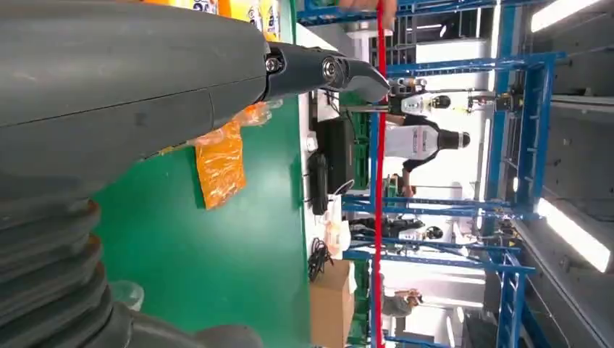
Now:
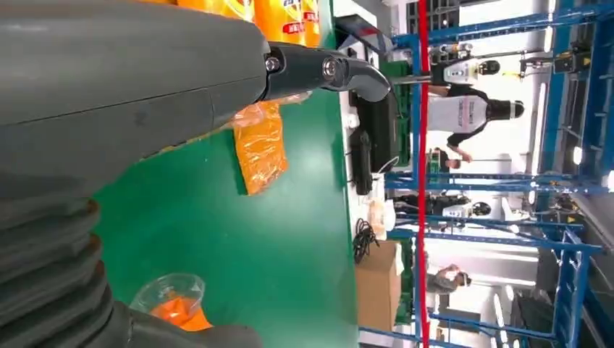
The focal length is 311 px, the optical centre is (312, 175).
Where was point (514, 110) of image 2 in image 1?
[462, 140]
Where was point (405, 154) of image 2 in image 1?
[363, 178]
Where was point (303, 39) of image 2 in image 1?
hidden
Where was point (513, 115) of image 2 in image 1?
[461, 145]
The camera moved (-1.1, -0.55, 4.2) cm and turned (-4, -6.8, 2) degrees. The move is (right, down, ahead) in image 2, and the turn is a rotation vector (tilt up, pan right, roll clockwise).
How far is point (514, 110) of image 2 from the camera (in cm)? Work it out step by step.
Same point in image 1: (462, 140)
Lens distortion: small
Without the rotation = (462, 140) rotated by (4, 6.8, -2) degrees = (511, 108)
Disparity in x = 511 − 514 = -3 px, too small to triangulate
Depth by eye ≈ 241.1 cm
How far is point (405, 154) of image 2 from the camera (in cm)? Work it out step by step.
Same point in image 1: (363, 178)
Lens distortion: small
Without the rotation = (363, 178) rotated by (4, 6.8, -2) degrees = (402, 154)
Disparity in x = 402 − 405 = -3 px, too small to triangulate
Depth by eye ≈ 239.1 cm
